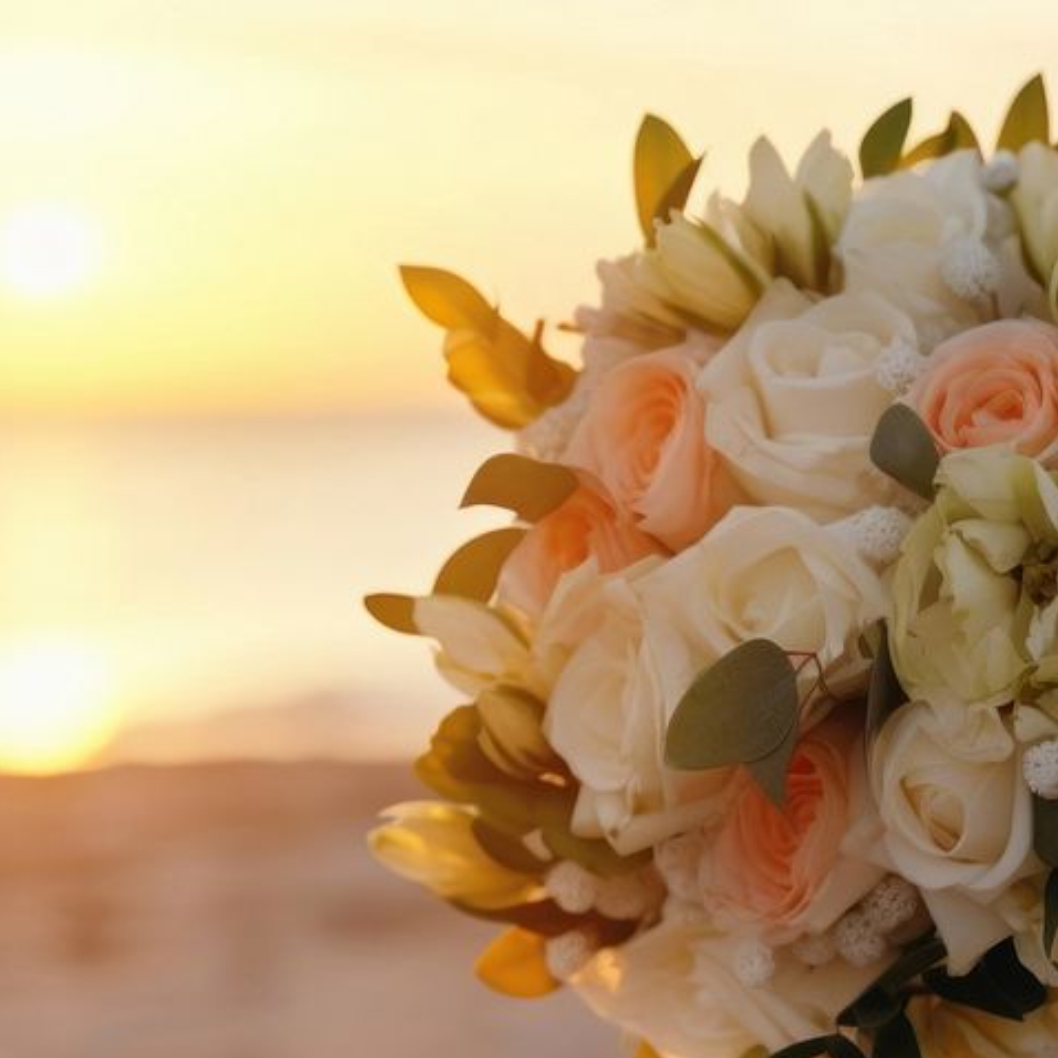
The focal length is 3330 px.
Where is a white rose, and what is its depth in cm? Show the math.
Position in the image: (618, 709)
Endpoints: (587, 567), (649, 844)
Span in the image = √((649 − 587)² + (844 − 567)²) = 284 px
True span ≈ 7.4 cm
Distance from the camera = focal length × true span ÷ span in the image = 3330 × 7.4 ÷ 284 = 86.8 cm
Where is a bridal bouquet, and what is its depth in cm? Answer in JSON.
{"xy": [926, 627], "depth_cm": 82.3}
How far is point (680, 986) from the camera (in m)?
0.909
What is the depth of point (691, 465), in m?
0.861
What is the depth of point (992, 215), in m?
0.894
